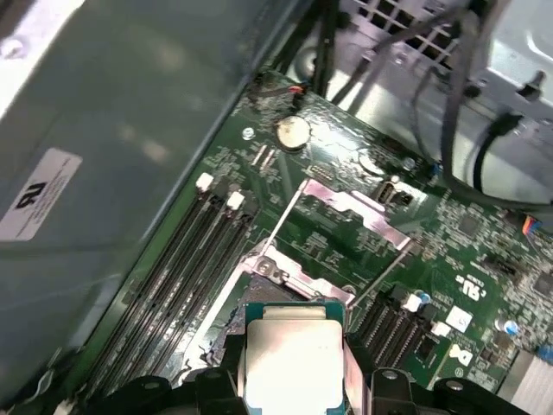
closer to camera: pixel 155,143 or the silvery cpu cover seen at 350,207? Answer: pixel 155,143
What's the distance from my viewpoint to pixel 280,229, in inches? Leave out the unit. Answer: 8.2
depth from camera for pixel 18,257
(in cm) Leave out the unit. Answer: 10.6
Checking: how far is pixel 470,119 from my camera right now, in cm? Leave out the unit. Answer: 22.9
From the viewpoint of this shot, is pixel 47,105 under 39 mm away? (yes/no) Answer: no
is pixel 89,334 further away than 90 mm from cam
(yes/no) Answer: yes
